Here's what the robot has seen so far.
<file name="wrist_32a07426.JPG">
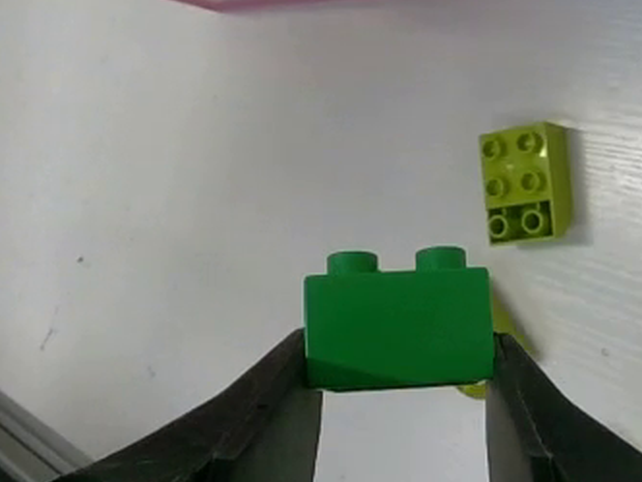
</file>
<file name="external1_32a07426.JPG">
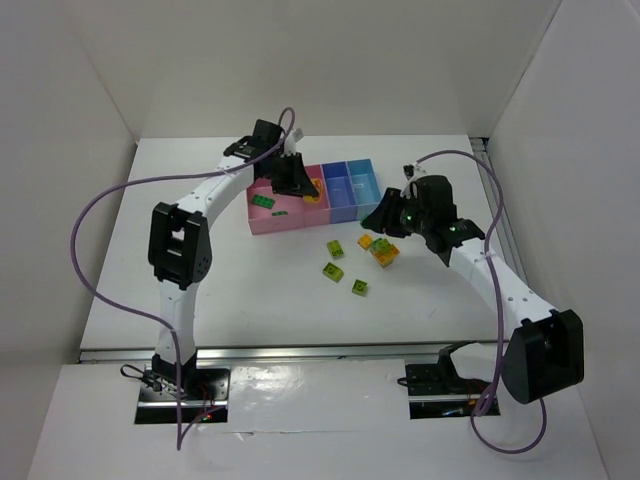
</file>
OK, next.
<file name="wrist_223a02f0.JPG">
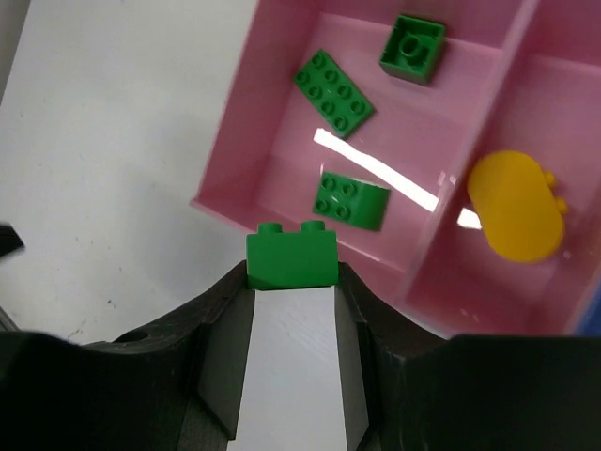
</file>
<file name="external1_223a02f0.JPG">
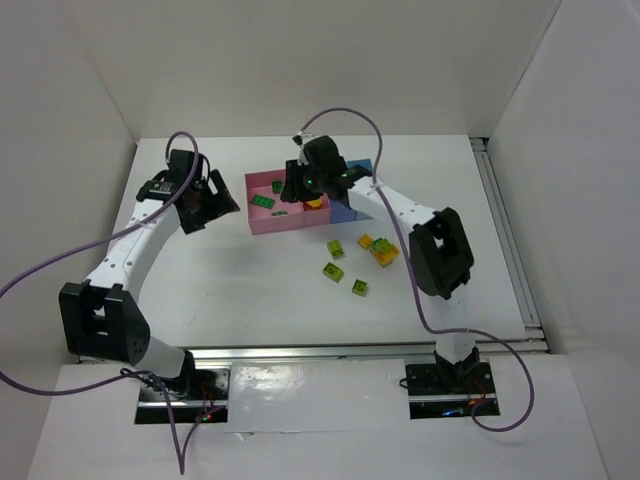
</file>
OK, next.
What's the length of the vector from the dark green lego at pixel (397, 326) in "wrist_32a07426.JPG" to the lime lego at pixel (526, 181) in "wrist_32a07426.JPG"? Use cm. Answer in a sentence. In the real scene, the dark green lego at pixel (397, 326) in "wrist_32a07426.JPG" and the lime lego at pixel (526, 181) in "wrist_32a07426.JPG" are separated by 18.4 centimeters, point to point.
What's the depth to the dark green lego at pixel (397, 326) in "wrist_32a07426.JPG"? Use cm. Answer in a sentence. The camera is separated from the dark green lego at pixel (397, 326) in "wrist_32a07426.JPG" by 13.3 centimeters.
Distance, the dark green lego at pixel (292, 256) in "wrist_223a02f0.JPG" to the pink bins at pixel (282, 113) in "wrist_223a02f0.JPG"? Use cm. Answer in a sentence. The pink bins at pixel (282, 113) in "wrist_223a02f0.JPG" lies at a distance from the dark green lego at pixel (292, 256) in "wrist_223a02f0.JPG" of about 19.3 centimeters.
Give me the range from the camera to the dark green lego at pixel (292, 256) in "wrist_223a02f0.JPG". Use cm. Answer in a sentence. The dark green lego at pixel (292, 256) in "wrist_223a02f0.JPG" is at a depth of 13.1 centimeters.
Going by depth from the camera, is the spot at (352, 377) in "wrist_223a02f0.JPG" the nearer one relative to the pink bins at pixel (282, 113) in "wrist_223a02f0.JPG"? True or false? true
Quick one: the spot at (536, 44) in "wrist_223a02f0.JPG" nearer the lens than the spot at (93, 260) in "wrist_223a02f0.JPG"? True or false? true
